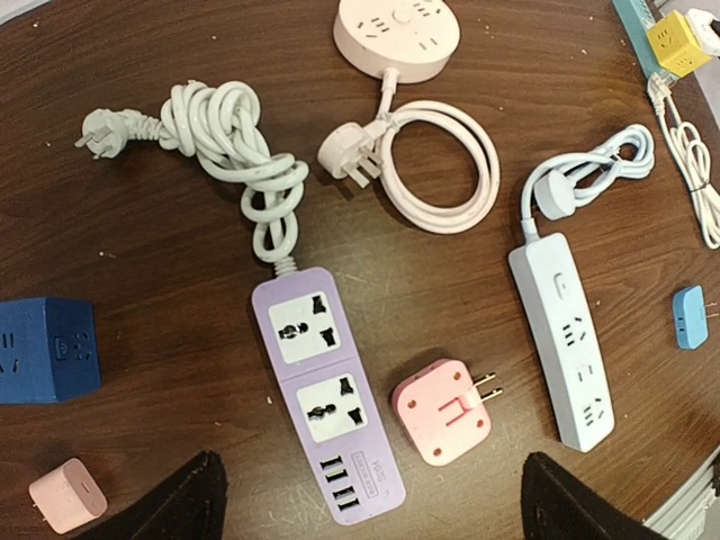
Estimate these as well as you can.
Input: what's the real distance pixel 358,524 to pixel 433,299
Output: About 17.2 cm.
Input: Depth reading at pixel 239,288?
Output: About 23.4 cm.
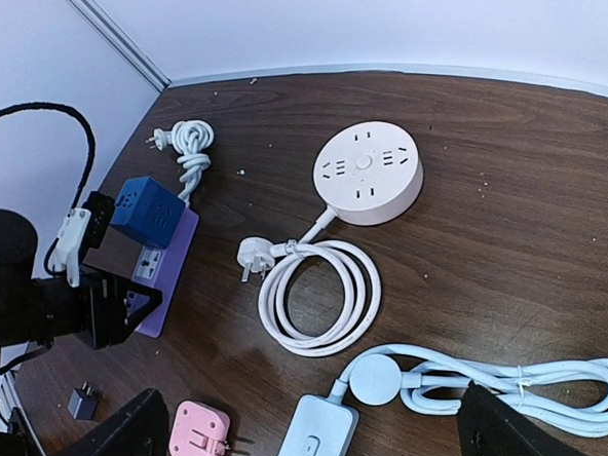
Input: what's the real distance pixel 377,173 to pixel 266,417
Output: About 23.6 cm.
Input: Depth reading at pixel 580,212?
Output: About 22.9 cm.
